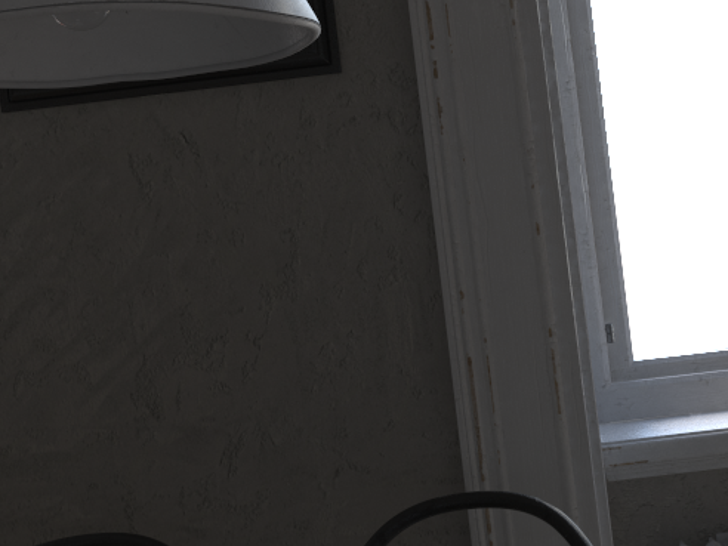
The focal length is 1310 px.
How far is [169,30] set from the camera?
1.26m

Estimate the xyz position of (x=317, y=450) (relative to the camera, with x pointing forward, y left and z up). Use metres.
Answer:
(2.04, 0.07, -0.27)

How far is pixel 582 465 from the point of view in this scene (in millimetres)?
1954

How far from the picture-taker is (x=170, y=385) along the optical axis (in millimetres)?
2067

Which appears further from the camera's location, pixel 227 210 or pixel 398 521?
pixel 227 210

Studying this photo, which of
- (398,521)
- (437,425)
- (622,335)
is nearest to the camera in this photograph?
(398,521)

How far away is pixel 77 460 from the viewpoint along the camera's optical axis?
6.86 ft

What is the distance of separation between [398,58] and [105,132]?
1.51ft

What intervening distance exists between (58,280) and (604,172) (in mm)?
949

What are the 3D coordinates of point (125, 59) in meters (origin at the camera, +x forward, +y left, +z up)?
(1.28, 0.22, 0.20)

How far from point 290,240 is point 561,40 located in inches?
25.9

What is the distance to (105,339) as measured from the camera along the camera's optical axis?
6.82 ft

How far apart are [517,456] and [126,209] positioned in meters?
0.70

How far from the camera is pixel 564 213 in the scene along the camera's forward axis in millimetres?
1964

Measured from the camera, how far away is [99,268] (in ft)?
6.81

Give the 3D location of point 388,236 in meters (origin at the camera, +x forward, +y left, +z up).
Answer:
(2.01, -0.04, 0.06)

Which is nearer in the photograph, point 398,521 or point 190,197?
point 398,521

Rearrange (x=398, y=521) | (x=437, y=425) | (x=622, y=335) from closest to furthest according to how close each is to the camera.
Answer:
(x=398, y=521), (x=437, y=425), (x=622, y=335)

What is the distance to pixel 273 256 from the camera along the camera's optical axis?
6.68ft

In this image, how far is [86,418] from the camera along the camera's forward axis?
2087mm

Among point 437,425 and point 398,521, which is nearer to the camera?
point 398,521

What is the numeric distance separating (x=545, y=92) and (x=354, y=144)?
0.30 m

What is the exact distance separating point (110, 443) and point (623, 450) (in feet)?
2.64
